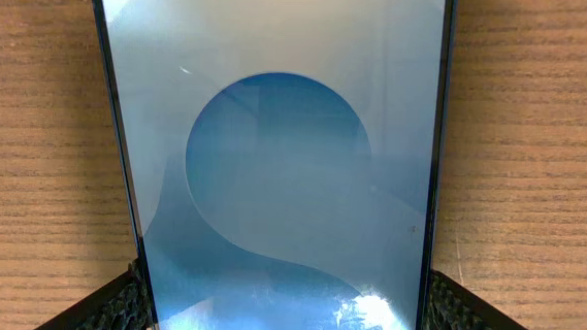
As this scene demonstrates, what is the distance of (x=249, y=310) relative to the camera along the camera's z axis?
93 millimetres

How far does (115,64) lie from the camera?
0.08m

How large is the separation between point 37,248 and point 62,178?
2.4 cm

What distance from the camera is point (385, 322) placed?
0.307ft

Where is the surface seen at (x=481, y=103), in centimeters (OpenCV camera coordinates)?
(4.7, -1.5, 8.4)

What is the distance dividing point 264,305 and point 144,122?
58mm

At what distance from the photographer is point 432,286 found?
0.282 ft

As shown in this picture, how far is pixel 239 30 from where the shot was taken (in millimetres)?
76

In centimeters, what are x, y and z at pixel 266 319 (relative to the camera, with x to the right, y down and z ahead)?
(-0.8, 4.4, 9.4)

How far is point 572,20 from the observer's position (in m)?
0.08

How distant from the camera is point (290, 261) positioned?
0.09 meters

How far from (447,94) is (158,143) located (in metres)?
0.07

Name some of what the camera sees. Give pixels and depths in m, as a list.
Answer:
- phone (285, 141): 0.082 m

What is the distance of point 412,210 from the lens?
87 mm

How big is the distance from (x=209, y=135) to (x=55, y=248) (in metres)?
0.06

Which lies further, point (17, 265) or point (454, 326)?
point (17, 265)
